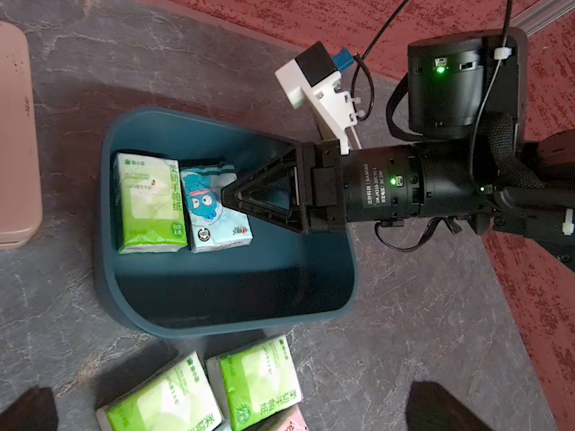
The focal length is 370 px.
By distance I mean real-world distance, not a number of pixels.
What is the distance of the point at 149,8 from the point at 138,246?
0.275m

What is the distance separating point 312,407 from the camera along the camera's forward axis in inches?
14.71

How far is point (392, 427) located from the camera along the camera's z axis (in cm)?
43.9

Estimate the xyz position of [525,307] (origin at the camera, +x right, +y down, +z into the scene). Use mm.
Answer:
(432, 158, 778)

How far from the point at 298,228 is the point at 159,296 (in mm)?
125

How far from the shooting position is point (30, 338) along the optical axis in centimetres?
23.0

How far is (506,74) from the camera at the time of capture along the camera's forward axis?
0.249 m

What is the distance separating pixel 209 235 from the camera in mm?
314

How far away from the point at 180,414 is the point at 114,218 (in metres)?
0.143

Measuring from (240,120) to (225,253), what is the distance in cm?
16.0

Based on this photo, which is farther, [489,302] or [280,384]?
[489,302]

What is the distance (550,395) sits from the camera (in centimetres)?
76.1

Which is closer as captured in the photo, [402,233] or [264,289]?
[264,289]

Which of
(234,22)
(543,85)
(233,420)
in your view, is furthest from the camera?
(543,85)

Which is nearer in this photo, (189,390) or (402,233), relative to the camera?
(189,390)

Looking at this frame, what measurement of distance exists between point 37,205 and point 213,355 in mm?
180

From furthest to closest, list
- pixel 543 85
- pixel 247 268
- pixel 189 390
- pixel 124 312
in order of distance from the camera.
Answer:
1. pixel 543 85
2. pixel 247 268
3. pixel 189 390
4. pixel 124 312

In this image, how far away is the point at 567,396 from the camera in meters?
0.745

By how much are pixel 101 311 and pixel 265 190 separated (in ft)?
0.517

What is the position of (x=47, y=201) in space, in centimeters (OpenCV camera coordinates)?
(-18.5, -1.0, 26.1)

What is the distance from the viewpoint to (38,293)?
24.0 centimetres

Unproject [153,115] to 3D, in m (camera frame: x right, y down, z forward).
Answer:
(-0.106, -0.074, 0.276)

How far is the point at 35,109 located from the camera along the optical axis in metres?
0.274
